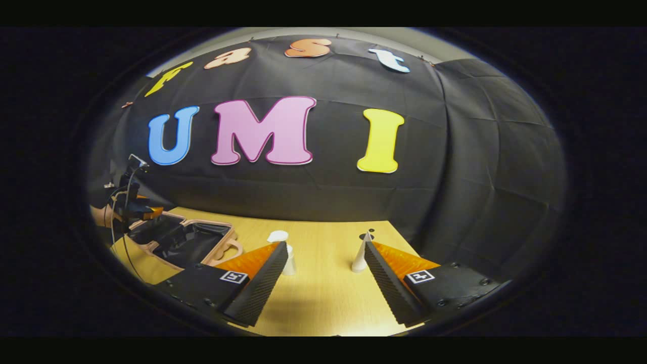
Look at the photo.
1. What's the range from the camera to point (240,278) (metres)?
0.065 m
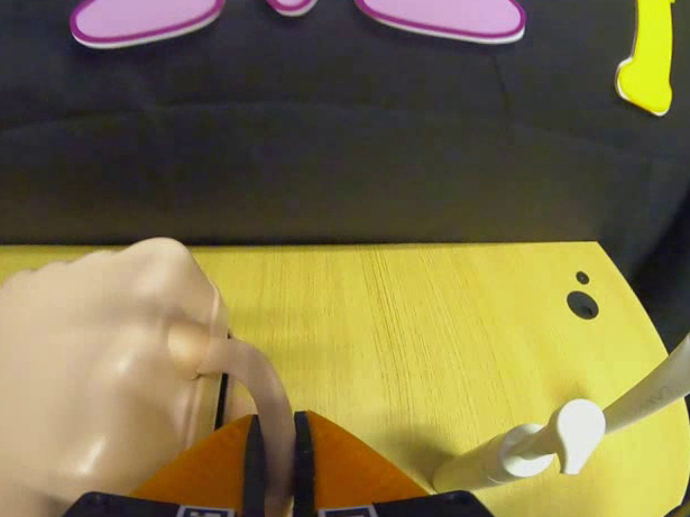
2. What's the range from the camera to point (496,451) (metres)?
0.177 m
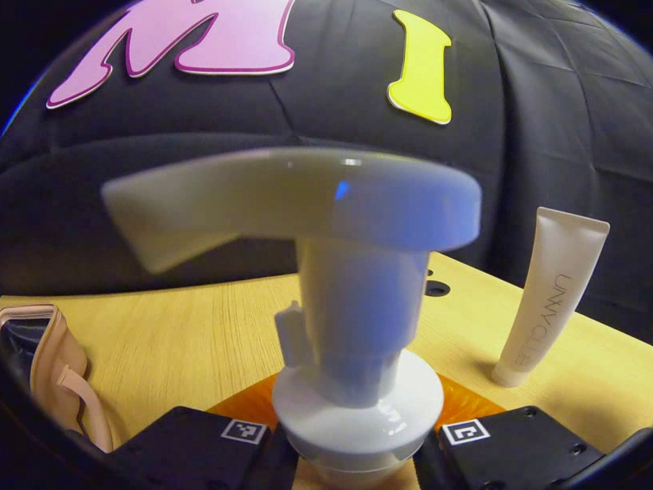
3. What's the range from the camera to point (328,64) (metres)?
0.271 m
